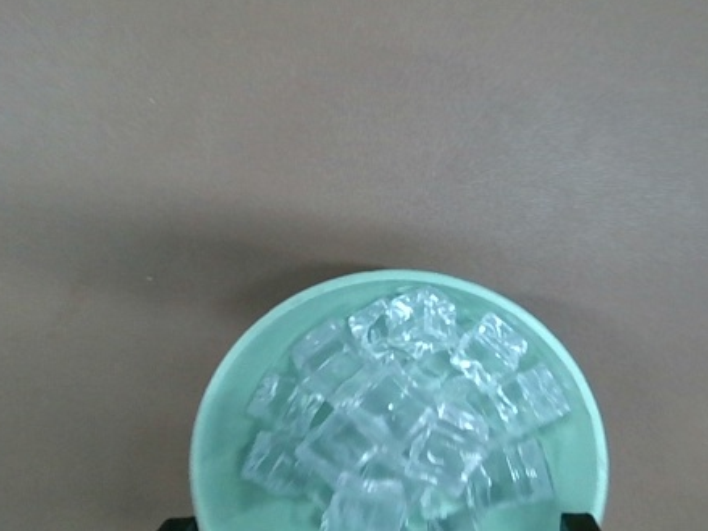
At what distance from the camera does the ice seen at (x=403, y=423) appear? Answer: About 8.5 in.
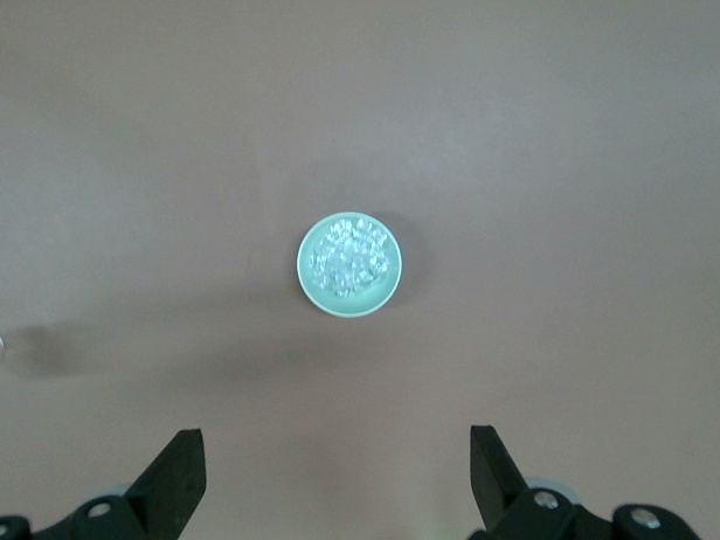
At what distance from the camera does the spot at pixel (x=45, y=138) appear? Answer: About 24.3 in.
